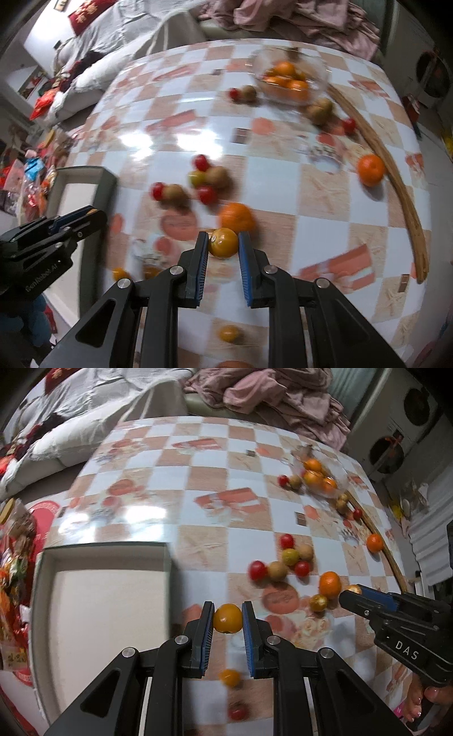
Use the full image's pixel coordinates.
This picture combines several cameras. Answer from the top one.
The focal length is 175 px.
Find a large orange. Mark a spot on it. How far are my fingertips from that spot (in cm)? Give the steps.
Where the fingertips would meet: pixel (224, 241), depth ≈ 12.9 cm
Large orange: pixel (236, 216), depth ≈ 15.8 cm
Ahead = object depth − fingertip depth = 15.8 − 12.9 = 2.9 cm
Right of the fingertips ≈ 1.2 cm
Down from the fingertips ≈ -1.5 cm
Total distance = √(ahead² + right² + down²) = √(2.9² + 1.2² + (-1.5)²) = 3.5 cm
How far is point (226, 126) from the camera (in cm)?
23.2
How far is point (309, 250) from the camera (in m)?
0.16
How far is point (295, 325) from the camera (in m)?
0.04
